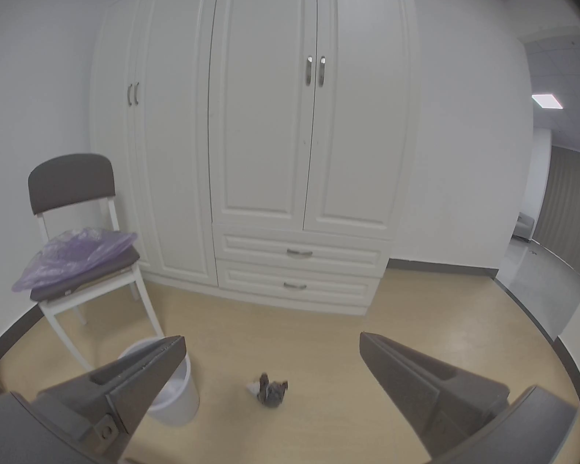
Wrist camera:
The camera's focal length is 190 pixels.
Now find how far the spot at x=214, y=245 is from the spot at x=351, y=295.
Options: 0.702 m | 0.153 m | 0.071 m | 0.328 m
-> 0.702 m
Of the spot at x=214, y=245 and the spot at x=196, y=164, which lies nearer to the camera?
Options: the spot at x=214, y=245 | the spot at x=196, y=164
-> the spot at x=196, y=164
Taking 1 m as the threshold, is the spot at x=318, y=254 beyond it from the camera?
Options: No | Yes
-> No
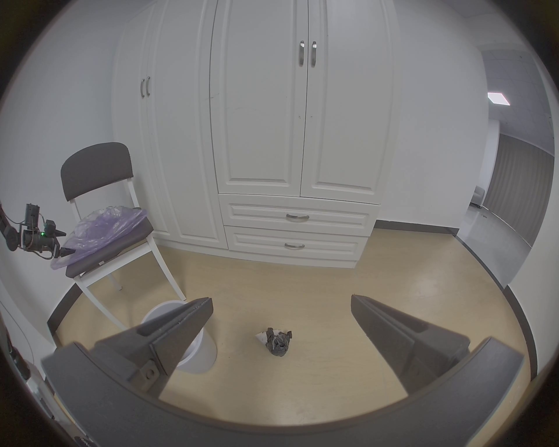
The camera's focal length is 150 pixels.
Now find how far the spot at x=304, y=293 is from the spot at x=308, y=202.
Options: 0.466 m | 0.223 m | 2.040 m | 0.975 m
-> 0.466 m
Of the spot at x=234, y=115 and the spot at x=391, y=187, which lies nearer to the camera?
Options: the spot at x=234, y=115 | the spot at x=391, y=187
-> the spot at x=234, y=115
Taking 0.3 m as the threshold, is the spot at x=308, y=202 beyond it from the camera?
Options: No | Yes
-> Yes
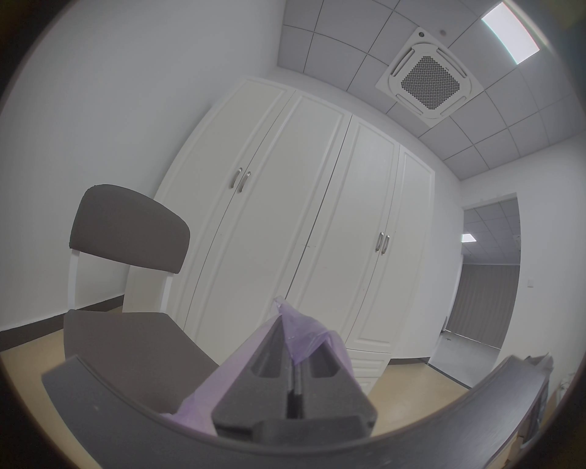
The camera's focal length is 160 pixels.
Now find how far the spot at x=244, y=190 is from the spot at x=347, y=114.
Options: 1.246 m | 0.821 m | 0.541 m | 0.356 m
-> 0.821 m
Taking 0.34 m as the threshold, is the spot at x=347, y=114 beyond it from the camera?
Options: Yes | No
-> Yes
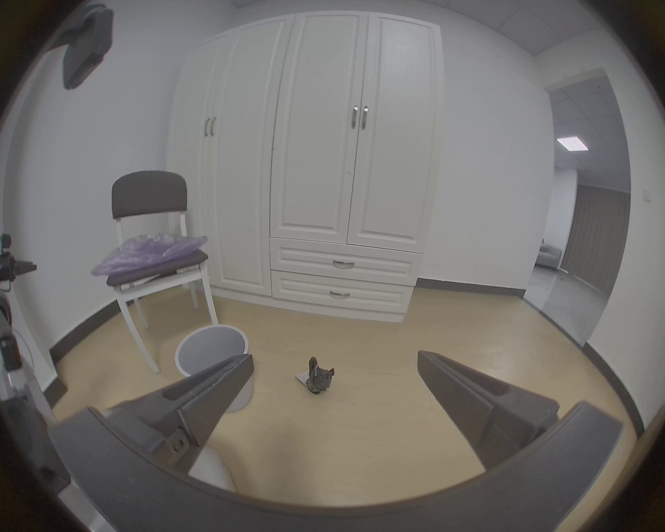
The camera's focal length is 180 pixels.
Now find how far the spot at x=349, y=239 is from the spot at x=219, y=298.
Options: 0.949 m | 4.497 m | 2.066 m
-> 0.949 m
Taking 0.5 m as the threshold, is the spot at x=386, y=266 beyond it from the camera?
Options: Yes | No
-> Yes
